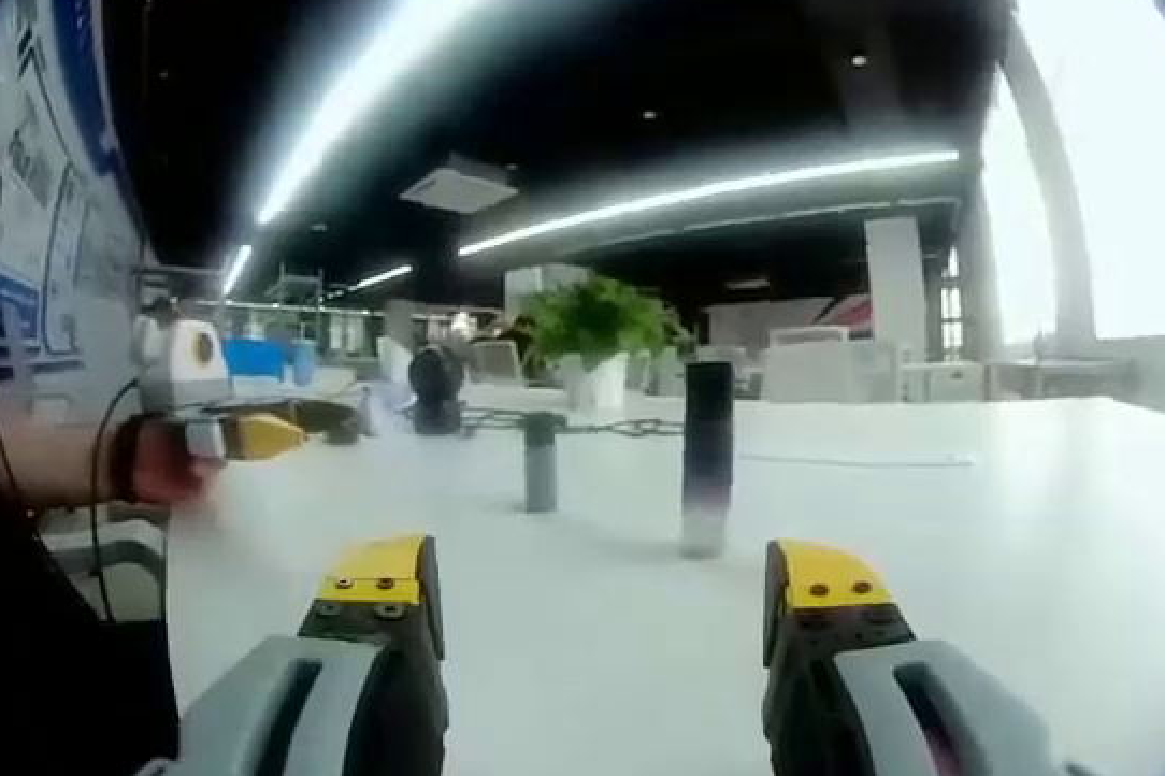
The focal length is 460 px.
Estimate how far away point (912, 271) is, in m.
4.195
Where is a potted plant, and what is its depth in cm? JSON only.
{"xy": [590, 323], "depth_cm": 96.6}
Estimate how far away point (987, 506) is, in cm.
25.0
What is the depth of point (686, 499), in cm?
27.3
